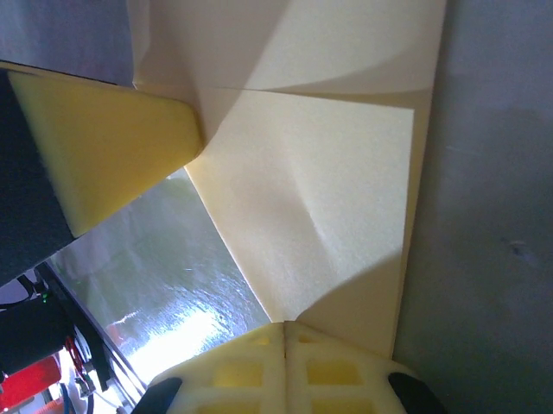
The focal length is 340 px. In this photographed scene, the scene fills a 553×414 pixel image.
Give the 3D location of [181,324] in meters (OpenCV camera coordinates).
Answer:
(-0.043, 0.052, 0.149)

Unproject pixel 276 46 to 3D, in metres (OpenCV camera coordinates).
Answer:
(-0.001, -0.033, 0.069)

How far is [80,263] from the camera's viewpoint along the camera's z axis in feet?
0.860

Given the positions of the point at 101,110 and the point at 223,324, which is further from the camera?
the point at 223,324

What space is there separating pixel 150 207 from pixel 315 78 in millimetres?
96

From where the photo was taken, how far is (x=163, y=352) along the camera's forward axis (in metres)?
0.180

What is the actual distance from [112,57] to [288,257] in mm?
99

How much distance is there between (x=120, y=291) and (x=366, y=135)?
0.194 metres

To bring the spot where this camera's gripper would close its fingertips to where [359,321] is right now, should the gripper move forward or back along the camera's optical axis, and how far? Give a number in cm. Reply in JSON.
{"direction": "back", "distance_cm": 1.8}

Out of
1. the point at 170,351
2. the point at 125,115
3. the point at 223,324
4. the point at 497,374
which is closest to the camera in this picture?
the point at 497,374

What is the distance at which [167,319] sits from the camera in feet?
0.527

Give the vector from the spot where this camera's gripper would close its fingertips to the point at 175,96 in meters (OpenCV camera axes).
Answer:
(-0.032, -0.070, 0.006)

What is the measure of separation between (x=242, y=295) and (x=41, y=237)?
5.7 cm

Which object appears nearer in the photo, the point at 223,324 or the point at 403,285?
the point at 403,285

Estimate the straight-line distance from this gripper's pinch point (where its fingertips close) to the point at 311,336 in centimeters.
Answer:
1.4

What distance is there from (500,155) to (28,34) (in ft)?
0.771

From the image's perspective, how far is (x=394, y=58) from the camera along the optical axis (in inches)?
2.09

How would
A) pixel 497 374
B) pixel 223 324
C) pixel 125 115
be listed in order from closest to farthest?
pixel 497 374 → pixel 125 115 → pixel 223 324

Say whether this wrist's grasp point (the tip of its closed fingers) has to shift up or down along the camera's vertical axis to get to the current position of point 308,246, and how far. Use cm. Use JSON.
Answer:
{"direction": "up", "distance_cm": 2.7}

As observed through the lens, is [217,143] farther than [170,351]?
No

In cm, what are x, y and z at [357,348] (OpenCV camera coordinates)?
(1.7, 3.1, 7.4)

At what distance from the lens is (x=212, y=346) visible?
13.3cm

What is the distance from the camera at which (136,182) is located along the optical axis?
0.081 m

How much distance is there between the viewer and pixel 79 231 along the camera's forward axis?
74 millimetres

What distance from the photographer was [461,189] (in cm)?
5.2

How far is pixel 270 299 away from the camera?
0.096m
